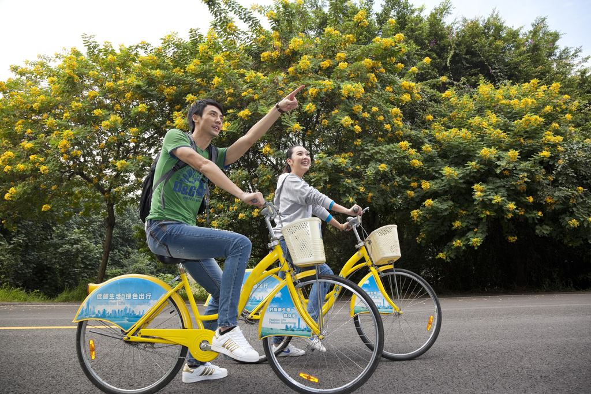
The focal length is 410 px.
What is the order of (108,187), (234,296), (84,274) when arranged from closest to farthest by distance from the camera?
(234,296)
(108,187)
(84,274)

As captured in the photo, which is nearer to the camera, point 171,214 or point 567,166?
point 171,214

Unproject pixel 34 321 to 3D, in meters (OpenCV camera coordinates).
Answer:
(-3.83, 1.83, 5.97)

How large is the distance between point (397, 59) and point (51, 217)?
1034cm

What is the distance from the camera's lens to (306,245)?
260 cm

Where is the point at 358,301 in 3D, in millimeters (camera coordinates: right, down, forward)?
(434, 717, 2787)

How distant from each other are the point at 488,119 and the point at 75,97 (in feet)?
31.4

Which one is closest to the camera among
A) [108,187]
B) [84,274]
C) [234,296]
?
[234,296]

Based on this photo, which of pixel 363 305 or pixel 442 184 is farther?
pixel 442 184

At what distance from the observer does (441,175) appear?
27.5 ft

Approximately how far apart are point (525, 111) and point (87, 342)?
949cm

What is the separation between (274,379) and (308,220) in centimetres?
136

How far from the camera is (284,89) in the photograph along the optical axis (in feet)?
26.6

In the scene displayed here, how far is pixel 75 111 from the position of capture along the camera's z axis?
912 cm

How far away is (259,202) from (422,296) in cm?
191

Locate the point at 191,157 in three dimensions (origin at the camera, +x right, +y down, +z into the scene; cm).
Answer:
(-68, -26, 265)

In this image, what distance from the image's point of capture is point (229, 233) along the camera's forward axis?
2.71m

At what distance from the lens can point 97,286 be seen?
113 inches

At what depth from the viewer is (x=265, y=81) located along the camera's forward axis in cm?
812

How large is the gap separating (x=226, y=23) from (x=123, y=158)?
394 cm

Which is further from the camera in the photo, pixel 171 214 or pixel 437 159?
pixel 437 159

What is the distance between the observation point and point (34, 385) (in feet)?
9.69

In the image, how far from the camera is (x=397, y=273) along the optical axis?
12.2 ft
